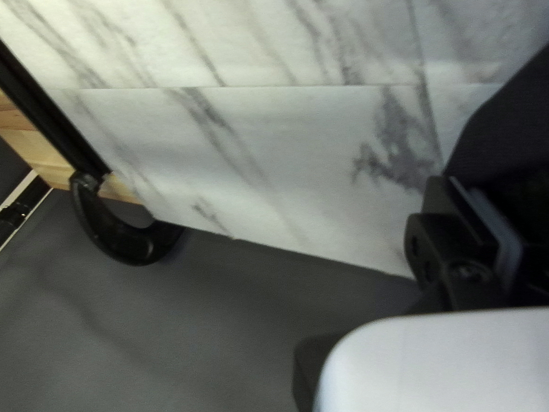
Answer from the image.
Operator: Is point (112, 274) or point (366, 386) the nearer one?
Robot: point (366, 386)
Operator: From point (527, 392), how far is point (367, 25), in inches?
Robot: 6.0
Operator: depth of point (97, 26)
Use inches.
Robot: 10.4
